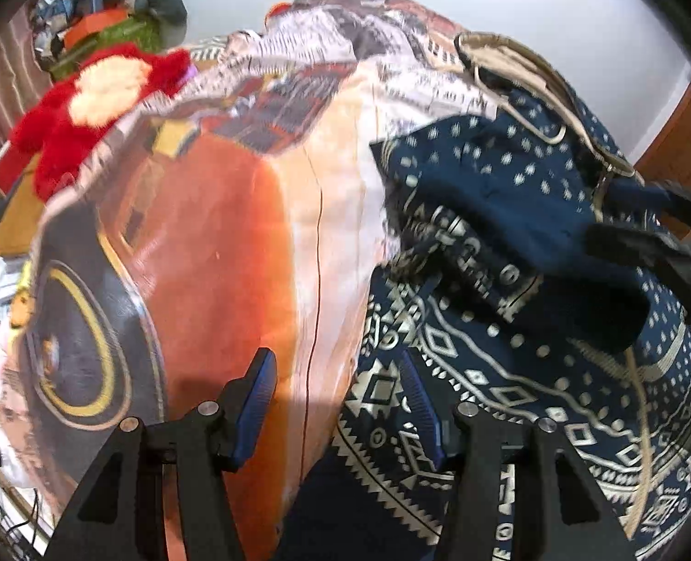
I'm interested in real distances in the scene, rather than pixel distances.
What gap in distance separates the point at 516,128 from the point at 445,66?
25.4 cm

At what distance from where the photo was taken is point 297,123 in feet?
0.648

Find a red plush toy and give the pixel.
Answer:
[94,111]

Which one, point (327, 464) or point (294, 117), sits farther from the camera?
point (294, 117)

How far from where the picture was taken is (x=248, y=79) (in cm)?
22.3

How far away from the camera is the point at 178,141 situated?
124 millimetres

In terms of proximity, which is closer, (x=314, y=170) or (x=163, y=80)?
(x=314, y=170)

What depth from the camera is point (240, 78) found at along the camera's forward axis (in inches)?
8.99

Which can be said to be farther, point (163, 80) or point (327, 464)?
point (163, 80)

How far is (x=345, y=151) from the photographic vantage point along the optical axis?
0.211 m

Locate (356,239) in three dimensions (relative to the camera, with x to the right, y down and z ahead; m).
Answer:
(0.008, -0.027, 0.182)

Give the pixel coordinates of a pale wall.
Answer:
(567, 24)

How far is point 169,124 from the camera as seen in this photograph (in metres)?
0.128

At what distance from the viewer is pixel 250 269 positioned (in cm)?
13.0

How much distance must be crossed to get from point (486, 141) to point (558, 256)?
12.6 centimetres

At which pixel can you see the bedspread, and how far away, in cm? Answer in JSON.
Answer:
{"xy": [228, 244], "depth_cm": 12.6}

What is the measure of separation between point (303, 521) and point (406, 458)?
6.5 centimetres

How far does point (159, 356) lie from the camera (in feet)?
0.313

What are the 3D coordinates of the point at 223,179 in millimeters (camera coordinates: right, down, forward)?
(-64, -53, 132)

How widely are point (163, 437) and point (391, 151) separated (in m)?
0.231
